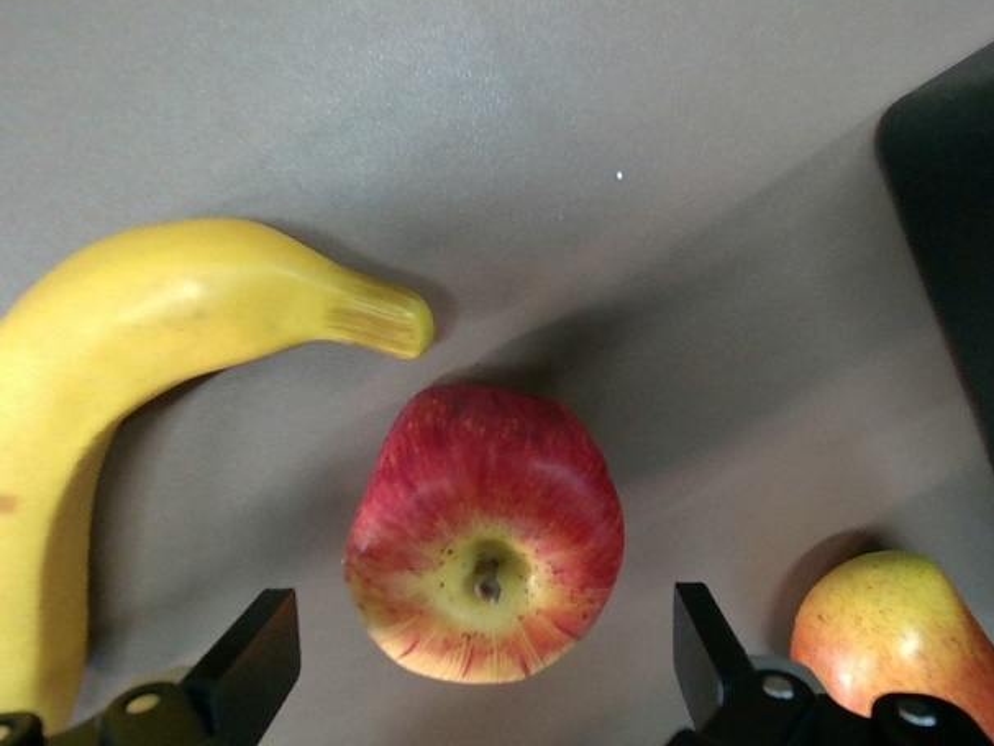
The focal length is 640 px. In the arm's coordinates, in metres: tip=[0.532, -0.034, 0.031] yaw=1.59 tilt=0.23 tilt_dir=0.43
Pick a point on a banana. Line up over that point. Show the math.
Banana: at (155, 307)
Spot straight below the gripper: (490, 599)
Error right in the image ≈ -0.071 m
Error up in the image ≈ 0.078 m
Image right, in the arm's axes = (cos(yaw), sin(yaw)) = (cos(1.59), sin(1.59)) = (-0.019, 1.000)
Image up, in the arm's axes = (-sin(yaw), cos(yaw)) = (-1.000, -0.019)
Move = error right * image right + error up * image up = -0.071 * (-0.019, 1.000) + 0.078 * (-1.000, -0.019) = (-0.077, -0.072) m
Target = tip + move = (0.532, -0.034) + (-0.077, -0.072) = (0.455, -0.106) m
Length of the move = sqrt((-0.077)^2 + (-0.072)^2) = 0.105 m
Lined up before moving (within 0.02 m)? 0.105 >= 0.02, so no
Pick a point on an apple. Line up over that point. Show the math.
Apple: at (486, 540)
Spot straight below the gripper: (490, 599)
Error right in the image ≈ 0.000 m
Error up in the image ≈ 0.029 m
Image right, in the arm's axes = (cos(yaw), sin(yaw)) = (cos(1.59), sin(1.59)) = (-0.019, 1.000)
Image up, in the arm's axes = (-sin(yaw), cos(yaw)) = (-1.000, -0.019)
Move = error right * image right + error up * image up = 0.000 * (-0.019, 1.000) + 0.029 * (-1.000, -0.019) = (-0.029, -0.001) m
Target = tip + move = (0.532, -0.034) + (-0.029, -0.001) = (0.503, -0.035) m
Length of the move = sqrt((-0.029)^2 + (-0.001)^2) = 0.029 m
Lined up before moving (within 0.02 m)? 0.029 >= 0.02, so no
